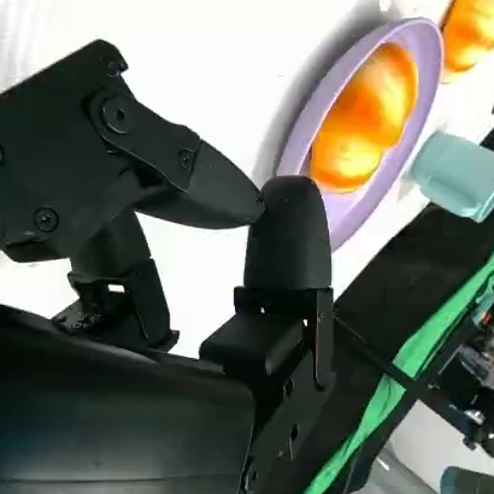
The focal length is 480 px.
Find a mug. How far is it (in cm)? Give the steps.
Pixel: (463, 178)
Opposite edges: (443, 209), (476, 143)
Span in the image = sqrt((476 - 443)^2 + (209 - 143)^2) = 74 px
Physical span ≈ 7.9 cm
Depth = focal length * physical span / span in the image = 480 * 7.9 / 74 = 51.2 cm
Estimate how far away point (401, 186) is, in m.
0.553
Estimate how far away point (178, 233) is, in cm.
27.6
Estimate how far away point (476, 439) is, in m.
0.802
